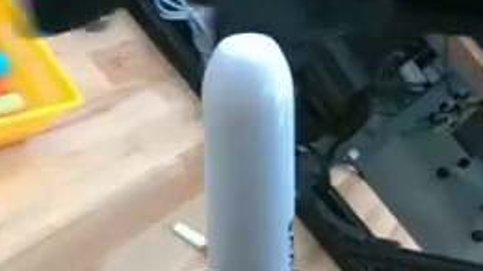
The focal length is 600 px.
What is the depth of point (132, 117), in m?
0.572
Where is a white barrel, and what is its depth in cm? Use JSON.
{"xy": [249, 177], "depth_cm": 7.1}
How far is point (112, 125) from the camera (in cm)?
54.6
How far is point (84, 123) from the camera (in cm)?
52.5
